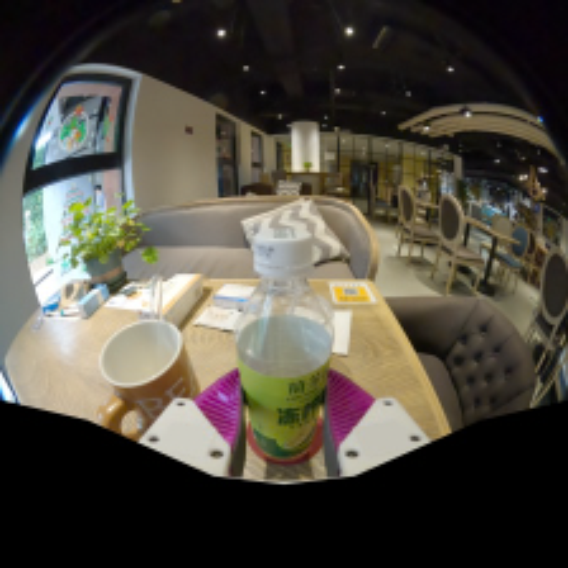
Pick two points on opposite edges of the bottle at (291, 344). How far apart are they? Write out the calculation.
Physical size ~ 4.4 cm
Edge pixels: (237, 344), (330, 344)
Size in the image = 330 - 237 = 93 px
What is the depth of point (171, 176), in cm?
202.3
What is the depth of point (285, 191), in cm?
365.8
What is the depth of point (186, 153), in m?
2.23
